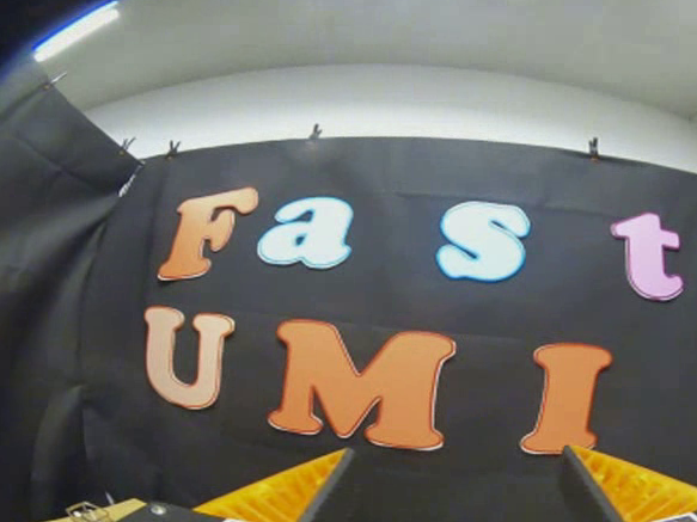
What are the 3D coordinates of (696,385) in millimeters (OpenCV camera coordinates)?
(777, 306, 584)

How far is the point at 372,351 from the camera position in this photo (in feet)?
2.531

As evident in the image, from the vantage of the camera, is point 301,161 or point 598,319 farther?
point 301,161

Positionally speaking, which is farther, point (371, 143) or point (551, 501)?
point (371, 143)

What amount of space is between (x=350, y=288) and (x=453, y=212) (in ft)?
0.989

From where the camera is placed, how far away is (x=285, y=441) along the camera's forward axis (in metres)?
0.755

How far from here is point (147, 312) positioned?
950mm

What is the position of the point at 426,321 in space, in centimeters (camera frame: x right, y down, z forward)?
(15.6, 14.1, 77.1)

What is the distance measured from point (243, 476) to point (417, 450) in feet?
1.378

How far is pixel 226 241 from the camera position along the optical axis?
975mm

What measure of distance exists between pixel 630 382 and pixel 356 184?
824 mm

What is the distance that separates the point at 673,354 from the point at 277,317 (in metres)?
0.910

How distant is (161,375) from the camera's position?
0.881 m

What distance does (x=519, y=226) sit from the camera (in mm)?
816

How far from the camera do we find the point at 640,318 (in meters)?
0.678

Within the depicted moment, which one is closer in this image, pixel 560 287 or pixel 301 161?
pixel 560 287

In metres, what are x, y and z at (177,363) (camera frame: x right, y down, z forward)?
(-0.440, 0.263, 0.881)

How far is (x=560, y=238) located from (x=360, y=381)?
0.568m

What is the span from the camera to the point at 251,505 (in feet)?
0.299

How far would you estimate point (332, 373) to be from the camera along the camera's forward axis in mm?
767

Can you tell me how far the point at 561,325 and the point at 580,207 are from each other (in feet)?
1.131
